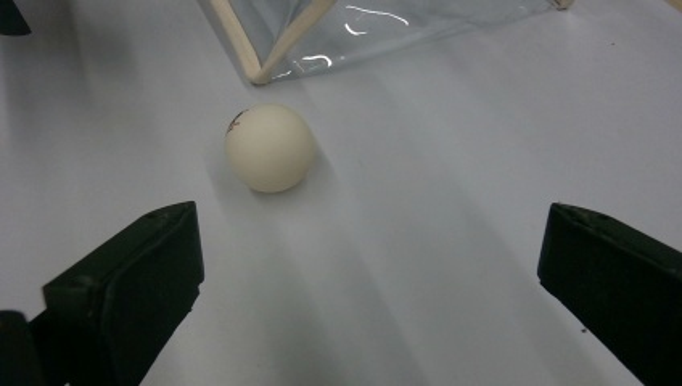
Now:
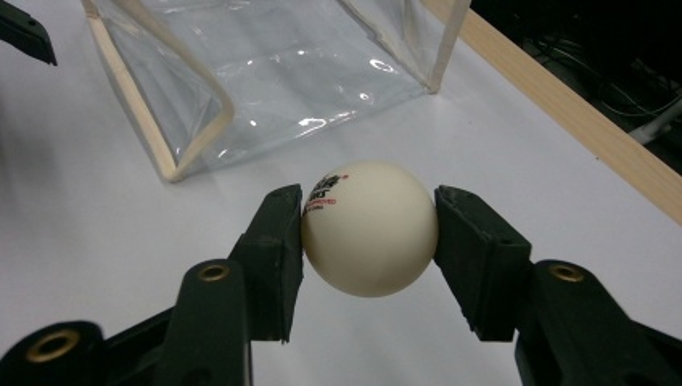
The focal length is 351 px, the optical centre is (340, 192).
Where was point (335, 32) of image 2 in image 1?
out of view
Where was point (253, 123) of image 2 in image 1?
[347, 26]
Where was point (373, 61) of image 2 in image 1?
out of view
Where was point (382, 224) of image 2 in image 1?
moved
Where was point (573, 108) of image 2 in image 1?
out of view
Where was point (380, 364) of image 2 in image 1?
[510, 313]
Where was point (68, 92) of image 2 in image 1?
out of view
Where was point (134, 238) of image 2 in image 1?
[213, 140]
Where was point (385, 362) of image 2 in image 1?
[516, 312]
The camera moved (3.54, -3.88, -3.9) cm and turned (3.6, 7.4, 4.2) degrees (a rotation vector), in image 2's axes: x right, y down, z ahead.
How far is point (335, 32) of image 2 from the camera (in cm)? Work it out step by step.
Same point in image 1: out of view, so can't triangulate
Depth ≈ 35.9 cm
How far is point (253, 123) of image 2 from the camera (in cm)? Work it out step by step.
Same point in image 1: (347, 26)
Lens distortion: small
Corrected for the turn = (347, 26) rotated by (-3.6, -7.4, -4.2) degrees = (291, 53)
Parallax in y = 53 − 123 = -70 px
Pixels from centre = 53 − 192 = -139 px
Depth = (focal length × move down − pixels from centre × move ahead) ÷ parallax = (351 × (-3.88) − (-139) × (-3.9)) ÷ (-70) = (-1361.88 − 542.1) ÷ (-70) = -1903.98 ÷ (-70) = 27.2 cm
